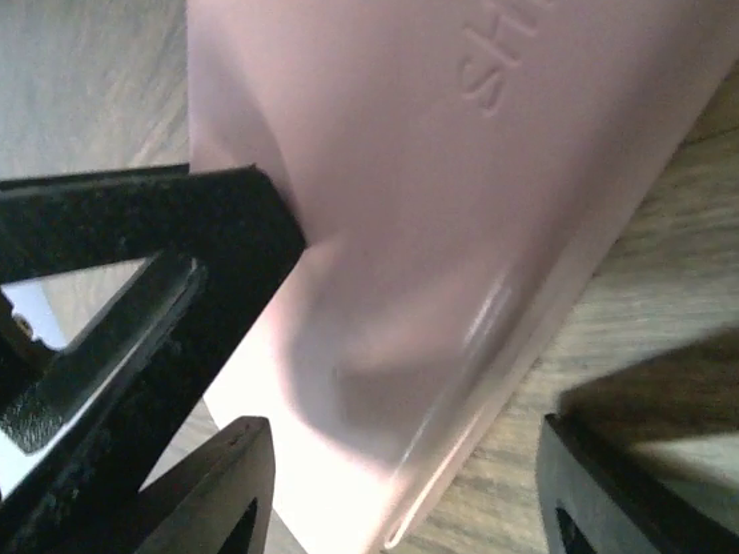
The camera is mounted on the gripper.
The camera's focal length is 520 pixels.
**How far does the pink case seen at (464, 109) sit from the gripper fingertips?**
6.5 centimeters

